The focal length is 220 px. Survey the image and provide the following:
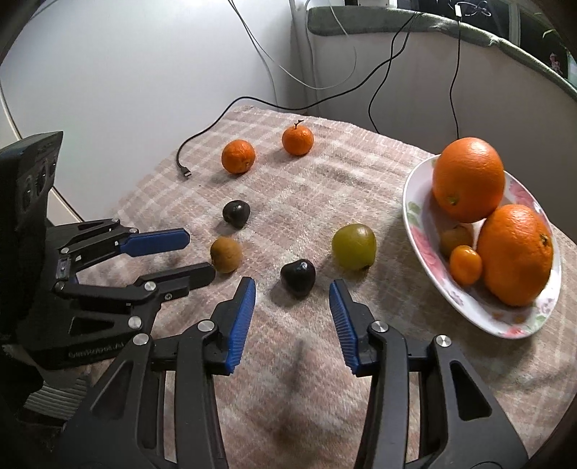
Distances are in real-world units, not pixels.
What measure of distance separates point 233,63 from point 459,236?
0.470m

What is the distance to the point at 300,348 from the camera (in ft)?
0.418

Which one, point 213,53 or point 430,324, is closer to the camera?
point 430,324

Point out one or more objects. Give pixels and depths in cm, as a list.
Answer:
- dark plum (298,278): 14.3 cm

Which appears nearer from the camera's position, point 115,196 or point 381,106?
point 115,196

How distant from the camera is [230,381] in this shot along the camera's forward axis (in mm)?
116

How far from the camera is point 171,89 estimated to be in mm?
284

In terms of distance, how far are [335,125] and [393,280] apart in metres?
0.230

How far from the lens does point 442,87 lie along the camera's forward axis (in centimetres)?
31.4

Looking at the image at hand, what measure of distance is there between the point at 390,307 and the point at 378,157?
0.170 metres

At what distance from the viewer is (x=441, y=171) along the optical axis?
5.22 inches

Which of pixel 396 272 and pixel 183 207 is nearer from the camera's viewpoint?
pixel 396 272

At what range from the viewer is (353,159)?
0.232 m

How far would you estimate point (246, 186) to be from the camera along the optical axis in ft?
0.768

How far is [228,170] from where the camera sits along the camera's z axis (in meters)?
0.241

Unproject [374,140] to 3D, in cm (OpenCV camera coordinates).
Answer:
(10.8, -11.1, 25.4)

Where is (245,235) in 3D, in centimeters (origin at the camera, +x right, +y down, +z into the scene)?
(-3.9, 0.6, 19.4)

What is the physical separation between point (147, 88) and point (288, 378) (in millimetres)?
413
